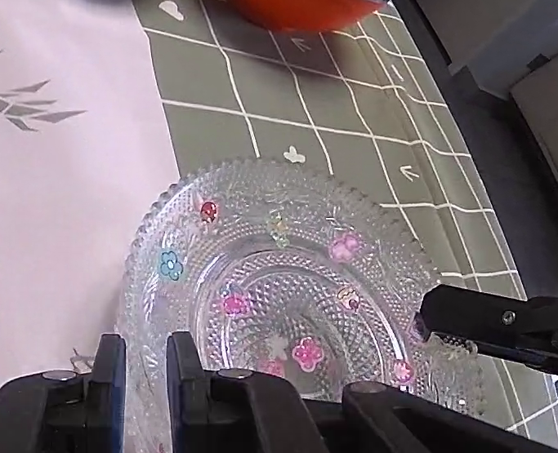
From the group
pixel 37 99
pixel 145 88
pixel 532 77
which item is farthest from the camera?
pixel 532 77

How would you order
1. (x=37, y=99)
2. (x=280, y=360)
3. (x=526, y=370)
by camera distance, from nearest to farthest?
(x=280, y=360), (x=37, y=99), (x=526, y=370)

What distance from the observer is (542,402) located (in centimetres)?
36.0

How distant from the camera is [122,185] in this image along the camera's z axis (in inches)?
9.30

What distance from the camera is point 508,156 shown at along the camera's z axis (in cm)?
252.7

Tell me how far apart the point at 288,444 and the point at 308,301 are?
0.138 m

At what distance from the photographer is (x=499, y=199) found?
2.243m

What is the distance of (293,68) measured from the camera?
1.181 feet

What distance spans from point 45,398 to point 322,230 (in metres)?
0.152

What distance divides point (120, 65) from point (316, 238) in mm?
123

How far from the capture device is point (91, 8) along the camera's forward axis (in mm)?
277

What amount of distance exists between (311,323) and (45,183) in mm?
110

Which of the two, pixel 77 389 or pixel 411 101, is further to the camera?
pixel 411 101

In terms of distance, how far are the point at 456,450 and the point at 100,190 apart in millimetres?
178

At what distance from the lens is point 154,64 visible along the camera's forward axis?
28.4cm

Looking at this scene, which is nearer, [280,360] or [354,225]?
[280,360]

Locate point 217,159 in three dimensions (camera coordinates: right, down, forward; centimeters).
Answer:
(-2.8, -3.1, 27.8)

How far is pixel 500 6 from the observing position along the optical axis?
2437mm

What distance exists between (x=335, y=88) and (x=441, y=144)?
0.339 feet

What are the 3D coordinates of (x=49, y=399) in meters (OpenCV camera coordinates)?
(-0.037, 0.029, 0.093)

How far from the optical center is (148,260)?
0.181m

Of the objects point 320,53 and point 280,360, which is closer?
point 280,360

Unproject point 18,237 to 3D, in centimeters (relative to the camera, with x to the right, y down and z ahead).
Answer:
(-8.9, 0.4, 19.6)
